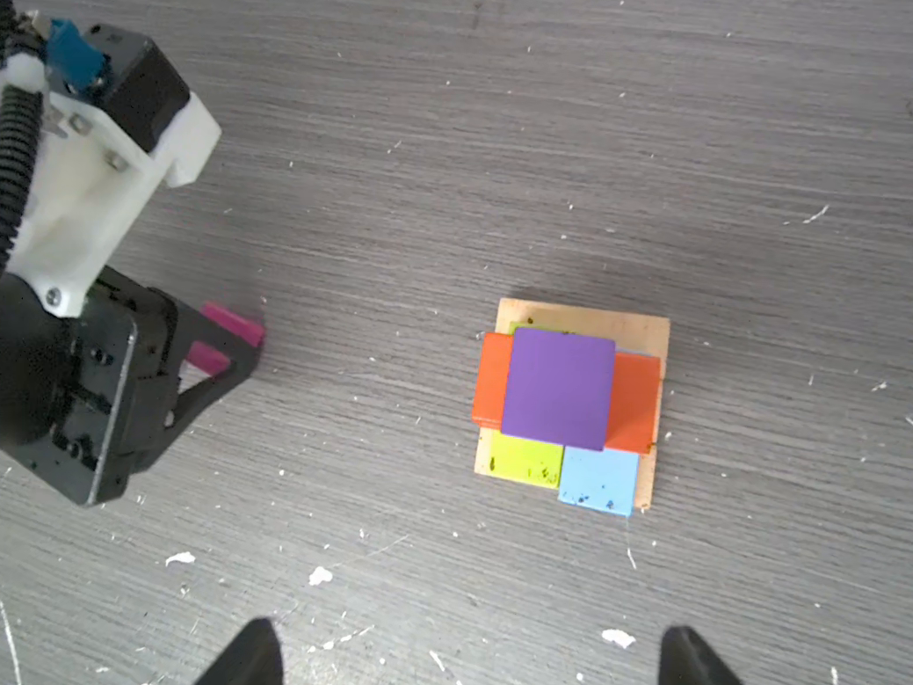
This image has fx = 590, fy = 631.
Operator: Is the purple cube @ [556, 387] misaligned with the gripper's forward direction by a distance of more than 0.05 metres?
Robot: No
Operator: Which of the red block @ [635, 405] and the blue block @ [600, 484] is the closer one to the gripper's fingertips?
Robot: The red block
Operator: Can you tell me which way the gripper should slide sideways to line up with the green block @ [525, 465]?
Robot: Right
